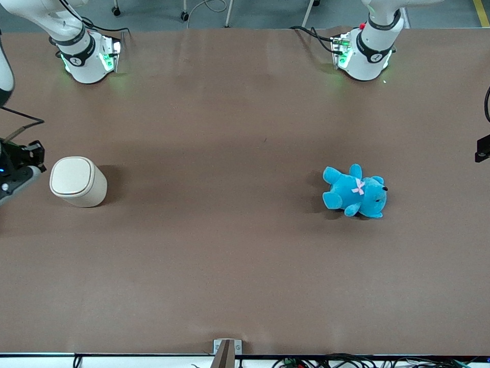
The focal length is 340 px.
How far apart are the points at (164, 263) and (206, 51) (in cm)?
82.4
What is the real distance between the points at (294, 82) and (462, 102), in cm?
61.4
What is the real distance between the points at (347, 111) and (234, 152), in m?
0.440
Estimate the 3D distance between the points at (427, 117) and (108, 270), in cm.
121.6
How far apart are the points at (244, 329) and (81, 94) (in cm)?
101.6
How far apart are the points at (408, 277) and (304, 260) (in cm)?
31.5
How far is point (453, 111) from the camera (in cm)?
122.3
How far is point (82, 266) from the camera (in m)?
1.053
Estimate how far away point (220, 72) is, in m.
1.284
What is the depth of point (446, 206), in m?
1.101
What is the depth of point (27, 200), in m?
1.130
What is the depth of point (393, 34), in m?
1.078
